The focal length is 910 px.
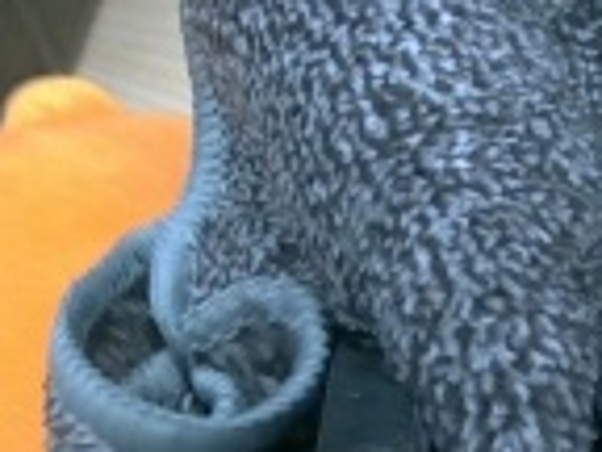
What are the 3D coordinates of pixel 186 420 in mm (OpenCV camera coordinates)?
(-11, 19, 87)

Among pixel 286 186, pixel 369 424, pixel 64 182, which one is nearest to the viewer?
pixel 369 424

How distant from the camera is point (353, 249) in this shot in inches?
3.53

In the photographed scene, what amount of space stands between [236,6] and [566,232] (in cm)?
4.3

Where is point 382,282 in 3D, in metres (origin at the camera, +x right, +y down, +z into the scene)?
(0.008, 0.005, 0.086)

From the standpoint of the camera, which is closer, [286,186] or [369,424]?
[369,424]

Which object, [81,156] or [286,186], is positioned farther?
[81,156]

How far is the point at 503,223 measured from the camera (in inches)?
3.30

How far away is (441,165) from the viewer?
0.284 feet

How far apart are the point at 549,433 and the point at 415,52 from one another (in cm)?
3.9

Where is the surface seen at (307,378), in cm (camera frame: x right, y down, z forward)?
(0.1, 1.5, 8.9)

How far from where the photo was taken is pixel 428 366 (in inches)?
3.20

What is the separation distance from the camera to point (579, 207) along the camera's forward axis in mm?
87

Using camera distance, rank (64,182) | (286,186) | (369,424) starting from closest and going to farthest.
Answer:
(369,424)
(286,186)
(64,182)

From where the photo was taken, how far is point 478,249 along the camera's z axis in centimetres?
8.3

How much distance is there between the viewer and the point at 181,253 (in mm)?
102

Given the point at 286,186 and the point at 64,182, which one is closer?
the point at 286,186

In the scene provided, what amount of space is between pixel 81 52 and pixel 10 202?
18.3 cm

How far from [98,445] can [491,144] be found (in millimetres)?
48

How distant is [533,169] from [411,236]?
0.045ft

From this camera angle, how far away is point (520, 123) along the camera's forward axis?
0.089 metres

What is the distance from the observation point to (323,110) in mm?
93
